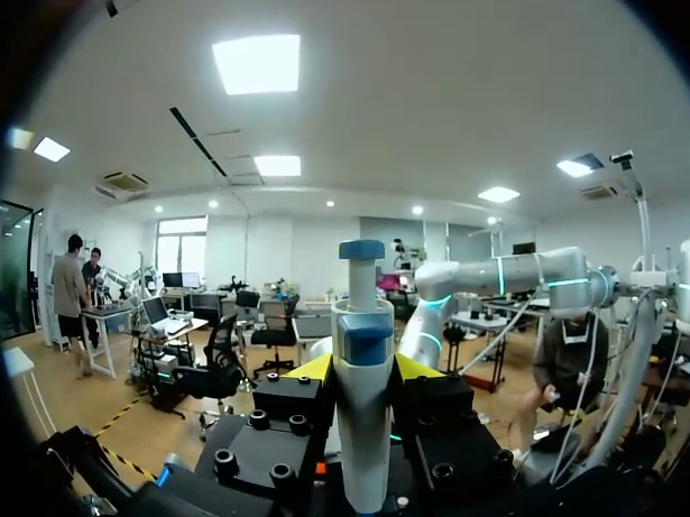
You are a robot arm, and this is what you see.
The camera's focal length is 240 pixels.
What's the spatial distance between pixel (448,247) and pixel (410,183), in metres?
approximately 2.72 meters
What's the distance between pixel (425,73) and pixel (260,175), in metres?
approximately 2.73 meters
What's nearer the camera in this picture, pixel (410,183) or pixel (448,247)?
pixel (410,183)
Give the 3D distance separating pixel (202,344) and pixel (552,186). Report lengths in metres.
approximately 6.38 meters
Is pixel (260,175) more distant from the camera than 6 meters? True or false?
false
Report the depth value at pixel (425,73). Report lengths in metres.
approximately 1.27 meters
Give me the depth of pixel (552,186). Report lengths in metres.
approximately 2.75 meters
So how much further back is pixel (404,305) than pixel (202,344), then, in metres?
approximately 1.35 meters
